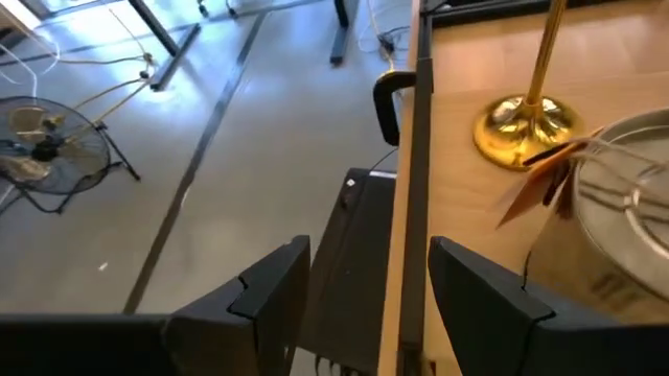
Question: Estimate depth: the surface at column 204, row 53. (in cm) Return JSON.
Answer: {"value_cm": 245.1}

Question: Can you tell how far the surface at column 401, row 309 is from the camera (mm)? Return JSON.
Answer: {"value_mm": 159}

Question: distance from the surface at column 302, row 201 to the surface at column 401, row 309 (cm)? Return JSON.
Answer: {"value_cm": 135.8}

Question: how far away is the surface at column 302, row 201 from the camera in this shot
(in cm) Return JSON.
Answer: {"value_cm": 150.4}

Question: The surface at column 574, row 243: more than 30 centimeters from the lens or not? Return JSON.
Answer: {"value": false}

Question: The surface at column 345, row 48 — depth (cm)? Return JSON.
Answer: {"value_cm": 202.6}

